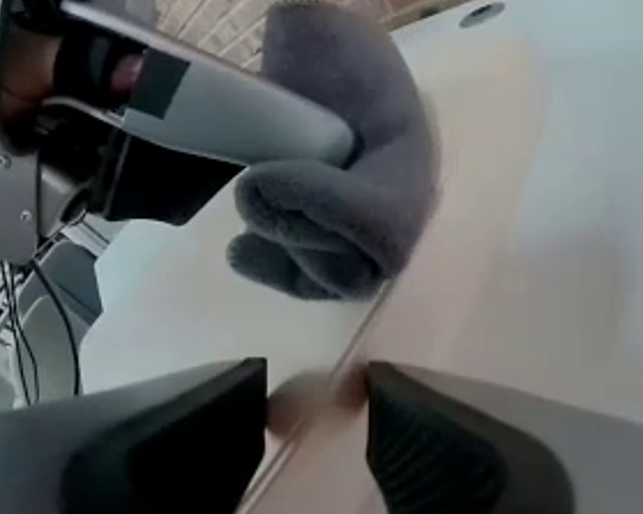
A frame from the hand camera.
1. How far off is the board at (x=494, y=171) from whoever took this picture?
0.200 m
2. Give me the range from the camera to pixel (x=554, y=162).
0.173 m
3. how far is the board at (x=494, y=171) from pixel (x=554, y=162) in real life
0.037 m
